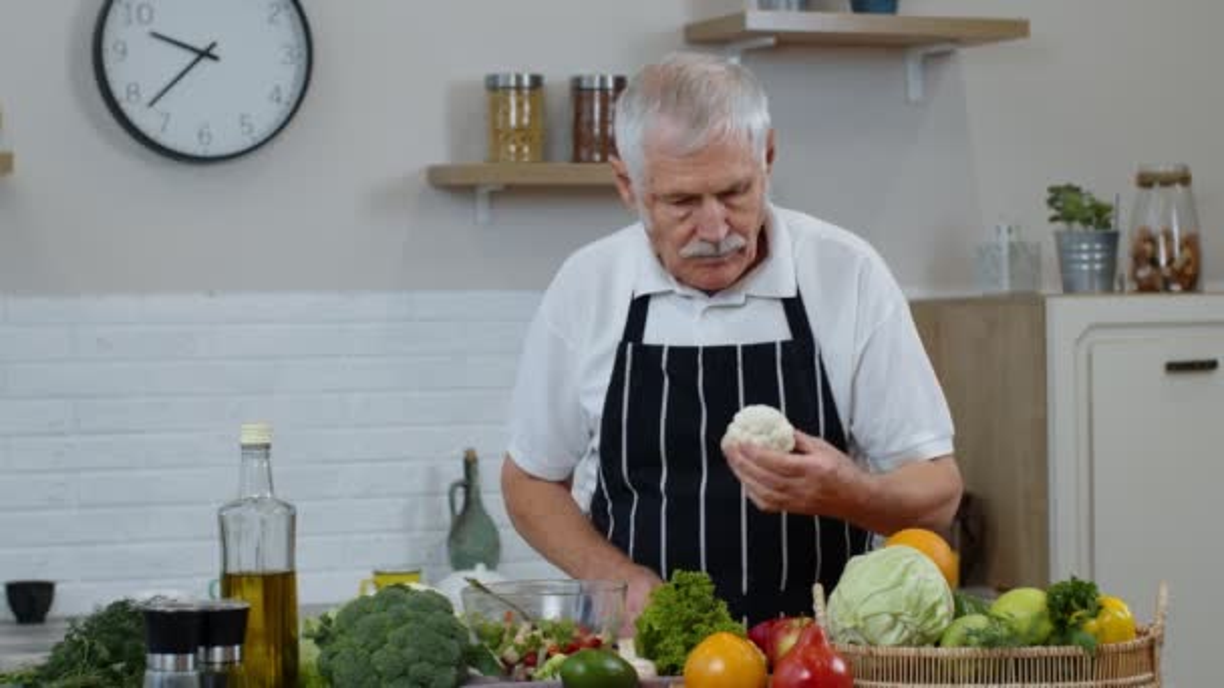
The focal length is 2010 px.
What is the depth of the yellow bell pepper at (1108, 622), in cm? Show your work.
Edges: (1085, 625), (1136, 625)
True span ≈ 5.4 cm
Span in pixels = 1136 - 1085 = 51 px
Depth = focal length · true span / span in pixels = 2010 · 5.4 / 51 = 212.8 cm
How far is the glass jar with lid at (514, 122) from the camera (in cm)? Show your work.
Edges: (513, 71), (516, 162)
True span ≈ 21.3 cm
Span in pixels = √((516 - 513)² + (162 - 71)²) = 91 px
Depth = focal length · true span / span in pixels = 2010 · 21.3 / 91 = 470.5 cm
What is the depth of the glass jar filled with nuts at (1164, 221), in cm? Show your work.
Edges: (1165, 167), (1164, 292)
True span ≈ 31.1 cm
Span in pixels = √((1165 - 1164)² + (292 - 167)²) = 125 px
Depth = focal length · true span / span in pixels = 2010 · 31.1 / 125 = 500.1 cm
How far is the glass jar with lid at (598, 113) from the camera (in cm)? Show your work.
Edges: (598, 73), (598, 163)
True span ≈ 21.3 cm
Span in pixels = 163 - 73 = 90 px
Depth = focal length · true span / span in pixels = 2010 · 21.3 / 90 = 475.7 cm
